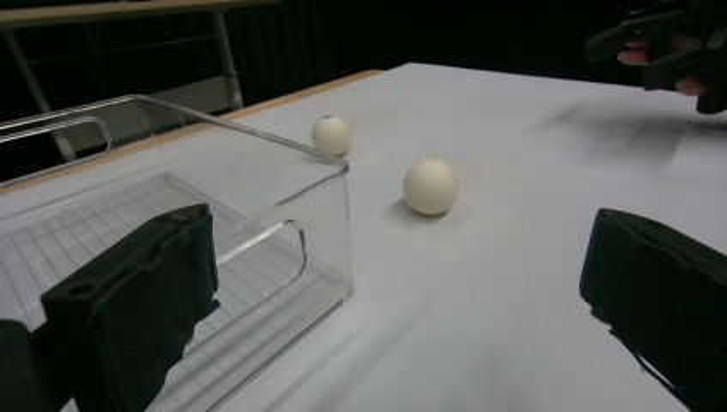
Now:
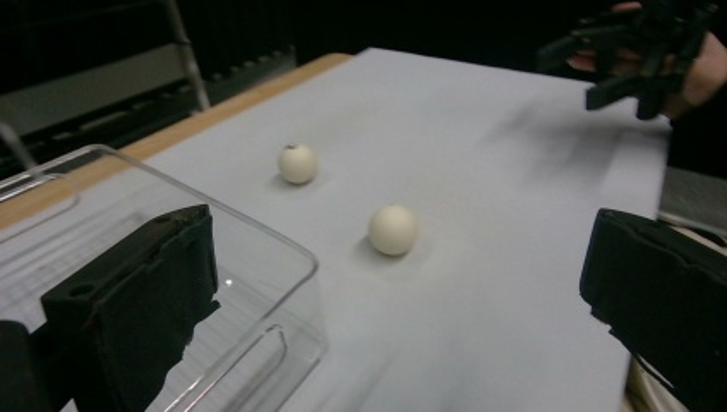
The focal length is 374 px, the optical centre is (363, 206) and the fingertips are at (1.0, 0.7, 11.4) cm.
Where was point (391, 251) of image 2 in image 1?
[428, 210]
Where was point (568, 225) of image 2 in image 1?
[629, 201]
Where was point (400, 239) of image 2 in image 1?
[439, 195]
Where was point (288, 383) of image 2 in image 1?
[306, 319]
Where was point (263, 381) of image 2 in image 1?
[278, 312]
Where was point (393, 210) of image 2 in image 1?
[432, 163]
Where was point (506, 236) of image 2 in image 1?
[556, 206]
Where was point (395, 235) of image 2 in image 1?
[433, 190]
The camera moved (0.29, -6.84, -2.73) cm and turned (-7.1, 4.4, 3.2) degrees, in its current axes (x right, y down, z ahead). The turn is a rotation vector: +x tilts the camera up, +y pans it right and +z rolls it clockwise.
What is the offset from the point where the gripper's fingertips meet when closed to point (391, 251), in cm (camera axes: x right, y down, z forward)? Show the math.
In image 1: (428, 210)
Lens distortion: small
Without the rotation = (428, 210) rotated by (7.1, -4.4, -3.2) degrees = (398, 161)
Parallax in y = 161 − 251 = -90 px
Pixels from centre = 161 − 206 = -45 px
Depth = (focal length × move down − pixels from centre × move ahead) / parallax = (374 × (-6.84) − (-45) × (-2.73)) / (-90) = (-2558.16 − 122.85) / (-90) = -2681.01 / (-90) = 29.8 cm
Right of the camera = (x − centre x) × depth / focal length = (391 − 363) × 29.8 / 374 = 2.2 cm
Down from the camera = (y − centre y) × depth / focal length = (251 − 206) × 29.8 / 374 = 3.6 cm
Offset = (right, down, depth) − fingertips = (2.2, 3.6, 29.8) − (1.0, 0.7, 11.4) = (1.2, 2.9, 18.4) cm
If I closed now, would that point be between the fingertips? no
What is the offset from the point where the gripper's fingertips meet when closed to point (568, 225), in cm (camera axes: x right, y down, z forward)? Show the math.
In image 1: (629, 201)
Lens distortion: small
Without the rotation = (629, 201) rotated by (7.1, -4.4, -3.2) degrees = (589, 142)
Parallax in y = 142 − 225 = -83 px
Pixels from centre = 142 − 206 = -64 px
Depth = (focal length × move down − pixels from centre × move ahead) / parallax = (374 × (-6.84) − (-64) × (-2.73)) / (-83) = (-2558.16 − 174.72) / (-83) = -2732.88 / (-83) = 32.9 cm
Right of the camera = (x − centre x) × depth / focal length = (568 − 363) × 32.9 / 374 = 18.0 cm
Down from the camera = (y − centre y) × depth / focal length = (225 − 206) × 32.9 / 374 = 1.7 cm
Offset = (right, down, depth) − fingertips = (18.0, 1.7, 32.9) − (1.0, 0.7, 11.4) = (17.0, 1.0, 21.5) cm
If I closed now, would that point be between the fingertips? no
